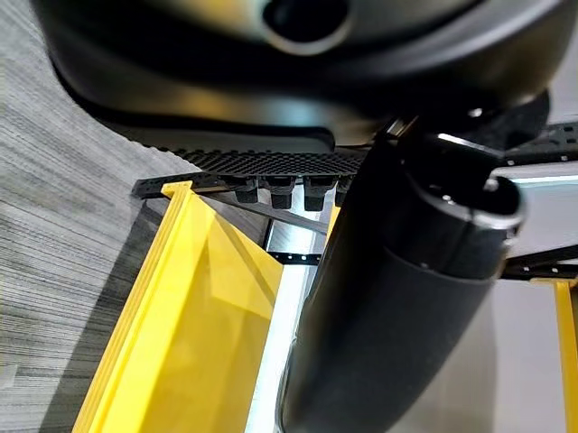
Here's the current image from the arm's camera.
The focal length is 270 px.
**Question:** the depth at the point at (185, 112) in cm? A rough figure will do. Answer in a sentence.
**Answer:** The camera is 6 cm from the point at (185, 112).

**Question:** Report the depth value at the point at (537, 269). Measure in cm. A rough figure will do. Tell me briefly.
**Answer:** Looks like 52 cm.

**Question:** distance from camera to the point at (145, 246) in cm? A rough figure will do. Tell me briefly.
**Answer:** Around 69 cm.

**Question:** How far back from the lens is the point at (59, 220) in cm? A rough figure will do. Tell me briefly.
**Answer:** Depth: 54 cm.

**Question:** I'm trying to figure out how much farther back the point at (259, 330) is than the point at (325, 324). Any idea in cm? A rough figure will do. Answer in a sentence.
**Answer:** The gap is 71 cm.

**Question:** depth from camera for the point at (68, 188)
Measure in cm. A rough figure will do. Tell me briefly.
**Answer:** About 54 cm.

